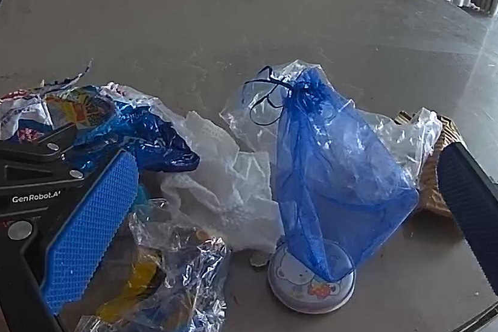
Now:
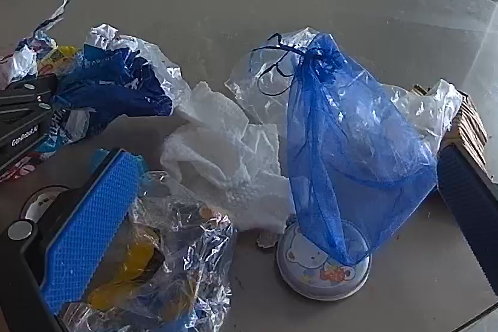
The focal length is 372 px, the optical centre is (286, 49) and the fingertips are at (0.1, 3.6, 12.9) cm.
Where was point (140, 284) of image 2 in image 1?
[144, 299]
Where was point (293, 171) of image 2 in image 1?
[281, 196]
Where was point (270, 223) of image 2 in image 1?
[262, 243]
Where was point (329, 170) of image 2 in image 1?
[313, 196]
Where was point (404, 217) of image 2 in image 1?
[384, 237]
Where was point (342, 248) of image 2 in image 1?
[324, 267]
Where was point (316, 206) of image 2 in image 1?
[301, 228]
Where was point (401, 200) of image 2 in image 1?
[384, 221]
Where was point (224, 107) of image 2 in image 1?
[218, 137]
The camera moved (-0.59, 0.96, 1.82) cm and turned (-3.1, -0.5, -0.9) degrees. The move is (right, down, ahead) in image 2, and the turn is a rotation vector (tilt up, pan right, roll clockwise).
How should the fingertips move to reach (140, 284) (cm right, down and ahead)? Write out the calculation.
Match in image 1: (144, 299)
Lens distortion: too large to triangulate
Depth ~ 13.1 cm
Right of the camera ~ -6.5 cm
Down from the camera ~ 10.4 cm
From the fingertips = (right, down, depth) - fingertips = (-6.5, 10.4, 13.1) - (0.1, 3.6, 12.9) = (-6.6, 6.8, 0.2) cm
Between the fingers? no
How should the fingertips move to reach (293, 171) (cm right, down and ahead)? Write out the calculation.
Match in image 1: (281, 196)
Lens distortion: small
Corrected for the turn = (281, 196) rotated by (3.1, 0.5, 0.9) degrees = (282, 173)
Parallax in x = 282 - 293 = -11 px
Pixels from centre = 282 - 286 = -4 px
Depth = (focal length * move right - pixels from centre * move ahead) / parallax = (372 * (-0.59) - (-4) * 1.82) / (-11) = (-219.48 - (-7.28)) / (-11) = -212.2 / (-11) = 19.3 cm
Right of the camera ~ 0.3 cm
Down from the camera ~ 6.5 cm
From the fingertips = (right, down, depth) - fingertips = (0.3, 6.5, 19.3) - (0.1, 3.6, 12.9) = (0.2, 2.9, 6.4) cm
Between the fingers? no
